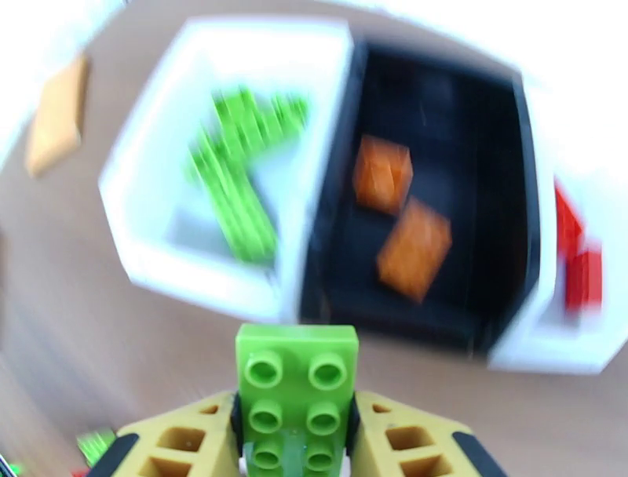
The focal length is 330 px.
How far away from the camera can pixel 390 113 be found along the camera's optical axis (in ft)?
0.75

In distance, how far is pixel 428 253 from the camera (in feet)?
0.63

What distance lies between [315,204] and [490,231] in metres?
0.13

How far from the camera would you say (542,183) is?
0.14 metres

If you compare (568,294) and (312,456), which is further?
(568,294)

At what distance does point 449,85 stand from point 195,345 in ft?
0.82

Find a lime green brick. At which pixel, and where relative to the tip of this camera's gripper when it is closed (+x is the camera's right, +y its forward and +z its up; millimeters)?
(297,369), offset (-4, -12, 17)

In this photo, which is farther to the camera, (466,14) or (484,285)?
(466,14)

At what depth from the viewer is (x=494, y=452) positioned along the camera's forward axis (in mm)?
169

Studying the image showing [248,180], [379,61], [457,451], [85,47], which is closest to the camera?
[457,451]

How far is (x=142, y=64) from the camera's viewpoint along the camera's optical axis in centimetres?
30.1

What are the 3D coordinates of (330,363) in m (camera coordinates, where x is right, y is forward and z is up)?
(0.007, 0.076, -0.030)

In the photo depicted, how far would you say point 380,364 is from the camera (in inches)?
7.85

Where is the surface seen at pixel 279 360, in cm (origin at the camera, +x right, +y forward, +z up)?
(-0.6, 7.7, -2.9)

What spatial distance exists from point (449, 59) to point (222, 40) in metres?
0.15

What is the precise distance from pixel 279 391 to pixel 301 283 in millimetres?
82

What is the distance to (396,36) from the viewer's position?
0.28 m

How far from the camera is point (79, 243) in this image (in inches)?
9.67
